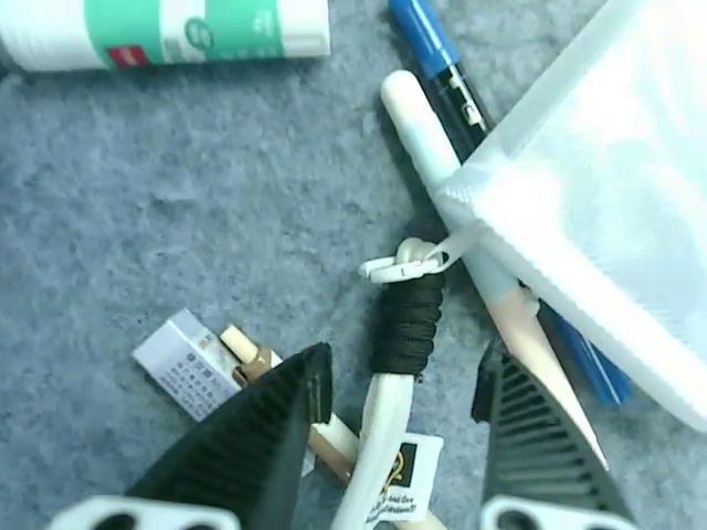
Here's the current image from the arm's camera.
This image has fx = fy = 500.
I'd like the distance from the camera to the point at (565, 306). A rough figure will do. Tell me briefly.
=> Its depth is about 6 inches.
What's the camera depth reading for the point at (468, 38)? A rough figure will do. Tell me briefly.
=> 6 inches, roughly.
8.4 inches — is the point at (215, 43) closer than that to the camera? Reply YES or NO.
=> YES
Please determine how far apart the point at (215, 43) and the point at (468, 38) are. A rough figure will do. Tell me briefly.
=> Roughly 3 inches in a straight line.
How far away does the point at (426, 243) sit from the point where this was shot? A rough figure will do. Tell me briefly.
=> About 6 inches.
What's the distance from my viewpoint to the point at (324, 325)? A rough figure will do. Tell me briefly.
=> Estimated at 6 inches.
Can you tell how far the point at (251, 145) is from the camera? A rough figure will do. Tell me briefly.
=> I'd estimate 6 inches.
